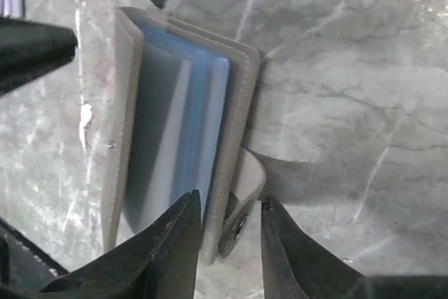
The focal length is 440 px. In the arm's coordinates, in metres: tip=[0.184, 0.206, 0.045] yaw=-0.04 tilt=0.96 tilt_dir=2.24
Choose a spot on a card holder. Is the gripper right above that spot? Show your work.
Card holder: pixel (238, 179)
Where the gripper would land: (291, 180)
Error right in the image ~ -0.029 m
Error up in the image ~ -0.005 m
Image right, in the arm's axes = (cos(yaw), sin(yaw)) = (cos(-0.04), sin(-0.04)) = (0.999, -0.040)
Image up, in the arm's axes = (-sin(yaw), cos(yaw)) = (0.040, 0.999)
Move = error right * image right + error up * image up = -0.029 * (0.999, -0.040) + (-0.005) * (0.040, 0.999) = (-0.029, -0.004) m
Goal = tip + move = (0.184, 0.206) + (-0.029, -0.004) = (0.155, 0.202) m
Length of the move = sqrt((-0.029)**2 + (-0.004)**2) = 0.029 m
Lined up (within 0.02 m)? 0.029 >= 0.02, so no
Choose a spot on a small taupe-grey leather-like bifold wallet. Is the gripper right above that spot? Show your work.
Small taupe-grey leather-like bifold wallet: pixel (155, 75)
Where the gripper would land: (291, 180)
Error right in the image ~ -0.063 m
Error up in the image ~ 0.041 m
Image right, in the arm's axes = (cos(yaw), sin(yaw)) = (cos(-0.04), sin(-0.04)) = (0.999, -0.040)
Image up, in the arm's axes = (-sin(yaw), cos(yaw)) = (0.040, 0.999)
Move = error right * image right + error up * image up = -0.063 * (0.999, -0.040) + 0.041 * (0.040, 0.999) = (-0.061, 0.043) m
Goal = tip + move = (0.184, 0.206) + (-0.061, 0.043) = (0.123, 0.249) m
Length of the move = sqrt((-0.061)**2 + 0.043**2) = 0.075 m
Lined up (within 0.02 m)? 0.075 >= 0.02, so no
